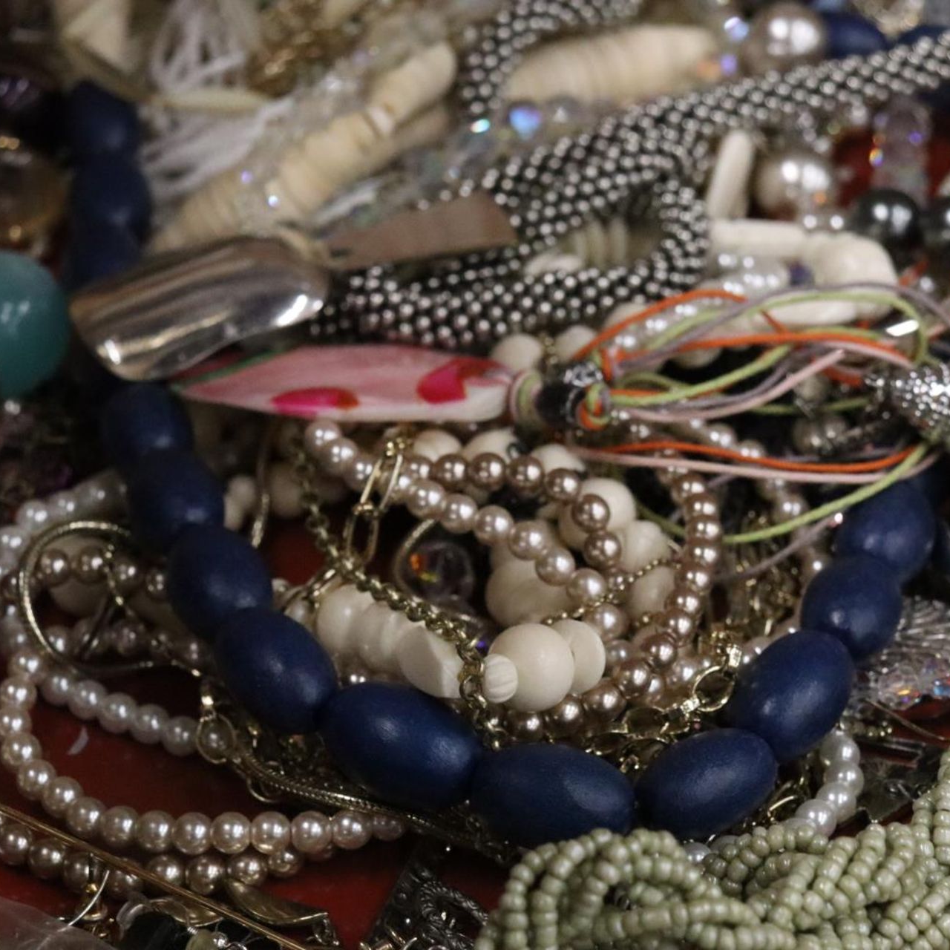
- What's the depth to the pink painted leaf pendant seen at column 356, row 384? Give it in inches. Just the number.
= 12.1
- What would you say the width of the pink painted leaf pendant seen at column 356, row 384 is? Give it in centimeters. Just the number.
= 1.1
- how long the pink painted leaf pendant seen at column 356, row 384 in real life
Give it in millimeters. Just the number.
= 48
